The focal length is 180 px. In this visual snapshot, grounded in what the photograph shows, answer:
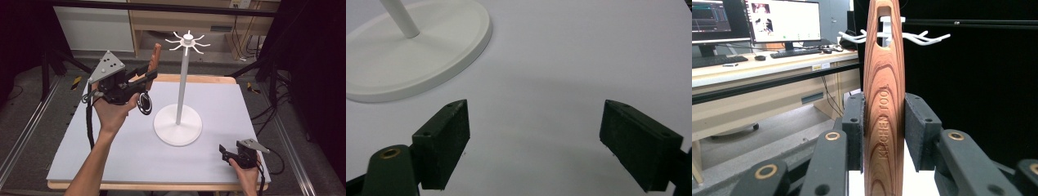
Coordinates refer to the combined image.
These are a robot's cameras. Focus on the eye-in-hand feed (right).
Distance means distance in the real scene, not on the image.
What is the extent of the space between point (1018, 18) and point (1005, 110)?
476mm

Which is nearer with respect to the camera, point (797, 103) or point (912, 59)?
point (912, 59)

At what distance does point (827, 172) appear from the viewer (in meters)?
0.052

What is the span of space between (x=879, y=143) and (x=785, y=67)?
56.17 inches

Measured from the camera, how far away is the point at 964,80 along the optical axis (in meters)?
1.096

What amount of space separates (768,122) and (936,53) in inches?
72.20

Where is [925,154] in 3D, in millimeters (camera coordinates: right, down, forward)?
(27, 26, 80)

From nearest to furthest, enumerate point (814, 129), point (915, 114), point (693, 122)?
point (915, 114) < point (693, 122) < point (814, 129)

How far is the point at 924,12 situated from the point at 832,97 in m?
1.092

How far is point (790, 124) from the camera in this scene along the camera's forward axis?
1.942m

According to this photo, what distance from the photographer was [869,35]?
0.099 meters

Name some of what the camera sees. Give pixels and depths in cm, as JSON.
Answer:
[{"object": "long reddish-brown wooden utensil handle", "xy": [883, 110], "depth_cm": 9.6}]

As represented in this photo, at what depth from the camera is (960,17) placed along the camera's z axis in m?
1.021

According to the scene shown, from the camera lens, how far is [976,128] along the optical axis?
112.1cm

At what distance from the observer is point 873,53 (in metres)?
0.096

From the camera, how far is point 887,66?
9.5 centimetres

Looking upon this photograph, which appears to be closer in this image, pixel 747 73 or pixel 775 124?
pixel 747 73

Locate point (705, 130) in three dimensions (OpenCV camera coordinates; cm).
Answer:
(-109.1, 22.5, 120.1)
